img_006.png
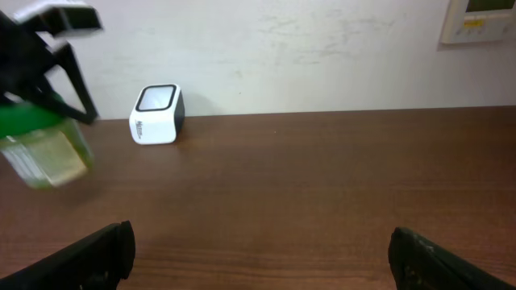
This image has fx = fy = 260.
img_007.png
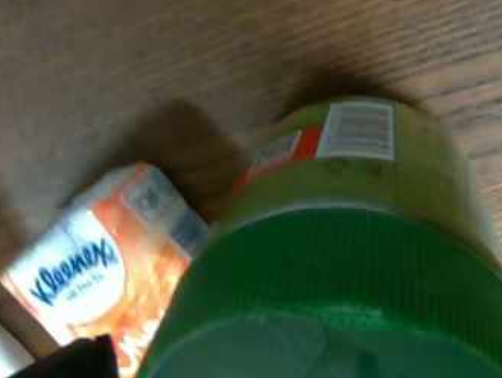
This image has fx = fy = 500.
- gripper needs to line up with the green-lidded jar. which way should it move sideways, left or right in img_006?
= left
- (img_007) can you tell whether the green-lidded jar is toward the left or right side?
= right
